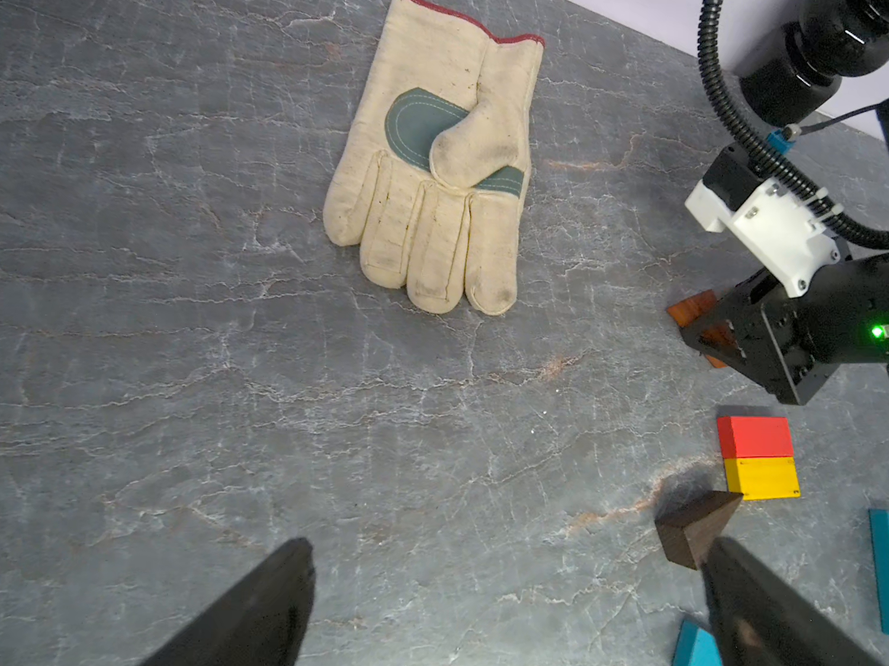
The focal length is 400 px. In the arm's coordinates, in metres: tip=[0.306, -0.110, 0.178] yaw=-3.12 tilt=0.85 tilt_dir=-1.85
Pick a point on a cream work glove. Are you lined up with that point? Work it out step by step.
Cream work glove: pixel (427, 190)
Spot straight below the gripper: (414, 510)
Offset right in the image ≈ -0.007 m (measured parallel to the ground, though from here the point appears right of the landing spot)
Offset up in the image ≈ 0.201 m
Image right, in the arm's axes = (cos(yaw), sin(yaw)) = (cos(-3.12), sin(-3.12)) = (-1.000, -0.022)
Image up, in the arm's axes = (-sin(yaw), cos(yaw)) = (0.022, -1.000)
Move = offset right · image right + offset up · image up = -0.007 · (-1.000, -0.022) + 0.201 · (0.022, -1.000) = (0.011, -0.201) m
New position = tip + move = (0.306, -0.110) + (0.011, -0.201) = (0.317, -0.311) m
Distance to move = √(0.011² + (-0.201)²) = 0.201 m
Lined up (within 0.02 m)? 0.201 ≥ 0.02, so no
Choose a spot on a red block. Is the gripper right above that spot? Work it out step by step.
Red block: pixel (754, 437)
Spot straight below the gripper: (414, 510)
Offset right in the image ≈ 0.260 m
Offset up in the image ≈ 0.046 m
Image right, in the arm's axes = (cos(yaw), sin(yaw)) = (cos(-3.12), sin(-3.12)) = (-1.000, -0.022)
Image up, in the arm's axes = (-sin(yaw), cos(yaw)) = (0.022, -1.000)
Move = offset right · image right + offset up · image up = 0.260 · (-1.000, -0.022) + 0.046 · (0.022, -1.000) = (-0.259, -0.052) m
New position = tip + move = (0.306, -0.110) + (-0.259, -0.052) = (0.047, -0.162) m
Distance to move = √((-0.259)² + (-0.052)²) = 0.264 m
Lined up (within 0.02 m)? 0.264 ≥ 0.02, so no
